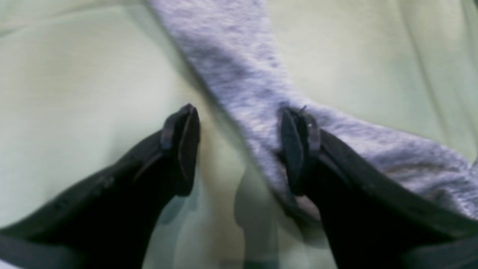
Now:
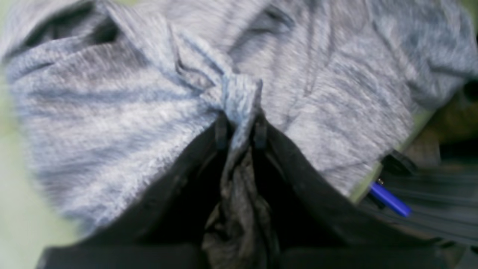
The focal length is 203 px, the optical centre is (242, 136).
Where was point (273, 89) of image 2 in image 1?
out of view
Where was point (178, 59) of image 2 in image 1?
out of view
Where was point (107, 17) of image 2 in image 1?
out of view
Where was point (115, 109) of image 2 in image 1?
out of view
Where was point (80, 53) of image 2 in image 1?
out of view
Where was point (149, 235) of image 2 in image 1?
on the gripper
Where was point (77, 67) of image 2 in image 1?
out of view
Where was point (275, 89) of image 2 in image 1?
out of view
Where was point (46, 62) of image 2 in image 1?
out of view
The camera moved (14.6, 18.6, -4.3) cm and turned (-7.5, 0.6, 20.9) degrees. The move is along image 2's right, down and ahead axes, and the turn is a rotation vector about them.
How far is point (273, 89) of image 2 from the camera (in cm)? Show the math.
Match in image 1: out of view, so can't triangulate
Estimated depth: about 15.3 cm
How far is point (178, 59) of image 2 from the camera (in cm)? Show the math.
Match in image 1: out of view, so can't triangulate
Estimated depth: about 13.2 cm
